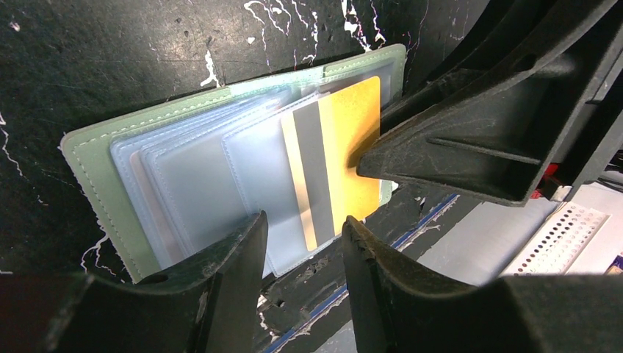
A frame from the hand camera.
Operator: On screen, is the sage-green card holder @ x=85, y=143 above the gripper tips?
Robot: yes
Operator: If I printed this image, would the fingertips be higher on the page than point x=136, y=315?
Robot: yes
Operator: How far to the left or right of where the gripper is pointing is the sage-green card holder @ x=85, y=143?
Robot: 6.5 centimeters to the left
